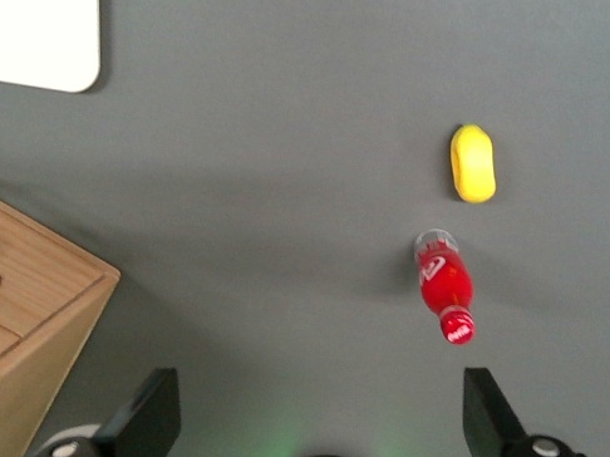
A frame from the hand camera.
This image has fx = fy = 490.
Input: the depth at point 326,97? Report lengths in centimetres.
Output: Maybe 53.1 centimetres.
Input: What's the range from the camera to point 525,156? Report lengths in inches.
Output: 20.8 inches or so.
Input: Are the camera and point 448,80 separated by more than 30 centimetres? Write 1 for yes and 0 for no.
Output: 1
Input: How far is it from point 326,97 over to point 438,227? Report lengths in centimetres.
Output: Straight line: 20.2 centimetres.
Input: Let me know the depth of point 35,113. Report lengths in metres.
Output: About 0.574 metres from the camera.
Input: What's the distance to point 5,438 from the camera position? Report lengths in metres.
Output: It's roughly 0.575 metres from the lens.
